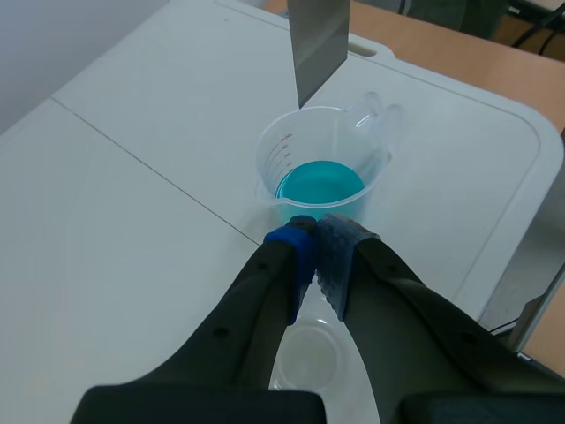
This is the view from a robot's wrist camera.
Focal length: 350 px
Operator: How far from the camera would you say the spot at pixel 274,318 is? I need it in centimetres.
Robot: Somewhere near 9 centimetres.
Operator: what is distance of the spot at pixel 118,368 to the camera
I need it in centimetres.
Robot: Approximately 28 centimetres.
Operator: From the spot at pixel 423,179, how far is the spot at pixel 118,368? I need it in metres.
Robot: Roughly 0.31 metres in a straight line.
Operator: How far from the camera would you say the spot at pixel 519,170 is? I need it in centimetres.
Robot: Close to 31 centimetres.
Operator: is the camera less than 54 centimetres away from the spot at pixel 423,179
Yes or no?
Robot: Yes.
